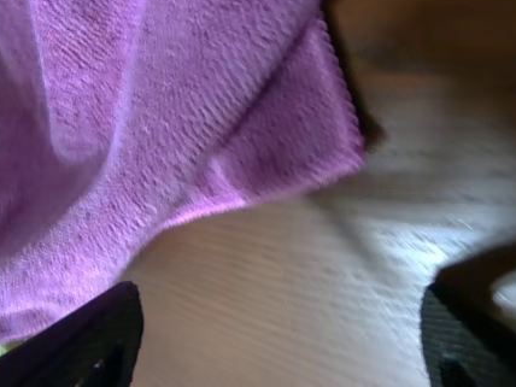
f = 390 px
Which direction and how far sideways to align the fingertips with the purple cloth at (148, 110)? -> 37mm to the left
Still short of the purple cloth after the jaws advance 19mm straight ahead? (Y/N) -> Y
Quick one: in the hand's frame, is the purple cloth up or down from the tool line, and how far? -> 39mm up
